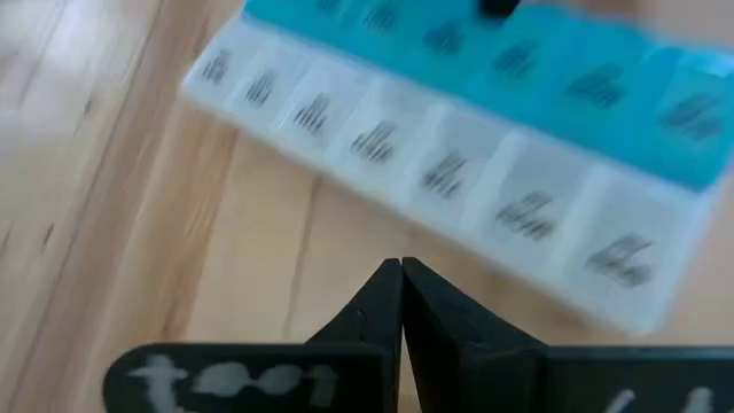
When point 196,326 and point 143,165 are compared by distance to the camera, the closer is point 196,326.
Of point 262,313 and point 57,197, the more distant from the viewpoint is point 57,197.
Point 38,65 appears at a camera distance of 0.229 m.
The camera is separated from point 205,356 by 0.035 m.
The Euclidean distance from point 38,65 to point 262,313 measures 0.226 m.
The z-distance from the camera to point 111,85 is 0.209 m.
